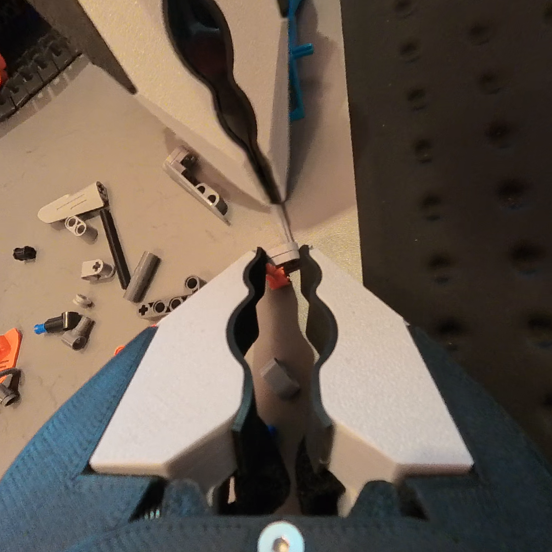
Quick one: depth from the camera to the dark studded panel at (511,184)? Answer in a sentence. The camera sees the dark studded panel at (511,184) at a depth of 11.7 cm.
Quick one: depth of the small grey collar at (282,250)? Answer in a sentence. The camera sees the small grey collar at (282,250) at a depth of 15.2 cm.
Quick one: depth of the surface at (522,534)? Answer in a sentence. The camera sees the surface at (522,534) at a depth of 5.1 cm.
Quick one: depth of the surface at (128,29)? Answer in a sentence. The camera sees the surface at (128,29) at a depth of 12.5 cm.
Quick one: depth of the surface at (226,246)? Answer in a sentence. The camera sees the surface at (226,246) at a depth of 16.8 cm.
